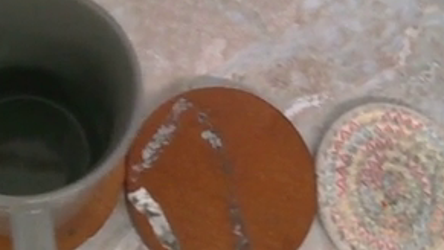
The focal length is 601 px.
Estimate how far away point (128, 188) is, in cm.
31.3
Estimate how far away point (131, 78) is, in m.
0.214
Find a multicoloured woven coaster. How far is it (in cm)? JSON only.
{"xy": [396, 186], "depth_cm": 36.2}
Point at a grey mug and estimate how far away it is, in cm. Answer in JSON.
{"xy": [18, 101], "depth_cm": 30.3}
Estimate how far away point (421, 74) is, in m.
0.403
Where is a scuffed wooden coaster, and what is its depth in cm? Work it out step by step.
Location: (218, 184)
Opposite edges: (124, 184), (315, 184)
Apparent span = 315 - 124 = 191 px
Actual span ~ 10.9 cm
Depth = focal length * actual span / apparent span = 601 * 10.9 / 191 = 34.3 cm
